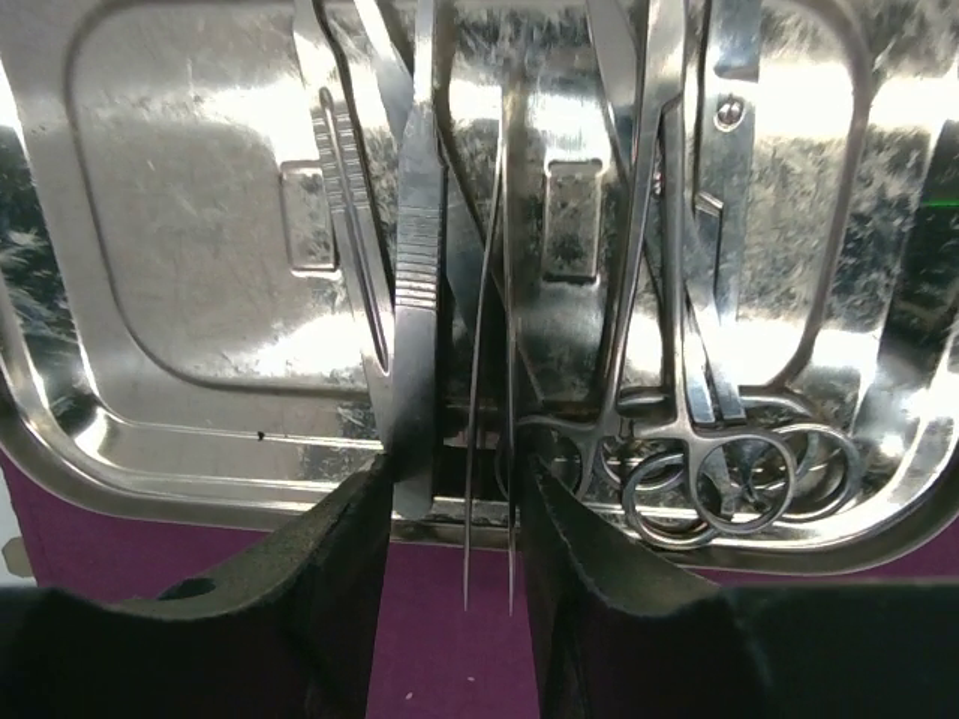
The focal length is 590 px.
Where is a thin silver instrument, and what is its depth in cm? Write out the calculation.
Pixel: (421, 223)
Edge pixels: (398, 258), (442, 259)
Size in pixels = sqrt((442 - 398)^2 + (259 - 258)^2) = 44 px
Real size: about 1.0 cm
Depth = focal length * real size / size in pixels = 590 * 1.0 / 44 = 13.4 cm
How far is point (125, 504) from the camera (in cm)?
16.8
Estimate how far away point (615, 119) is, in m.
0.117
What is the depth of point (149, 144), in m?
0.132
